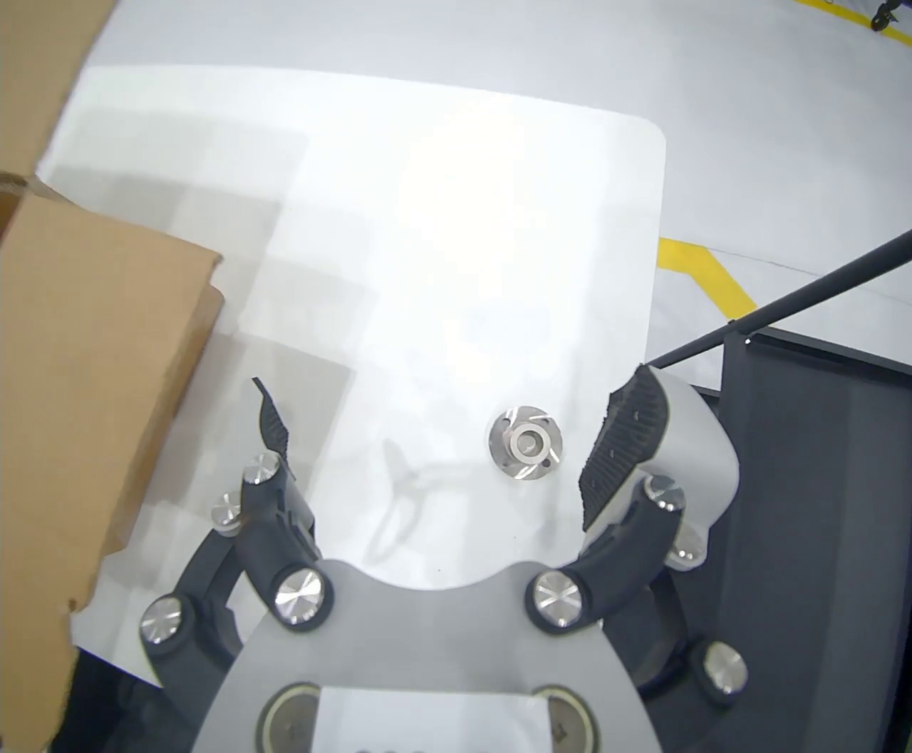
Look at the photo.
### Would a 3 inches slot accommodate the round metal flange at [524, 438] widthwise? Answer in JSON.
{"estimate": true}

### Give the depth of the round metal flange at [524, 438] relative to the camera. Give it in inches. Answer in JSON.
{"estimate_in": 10.3}

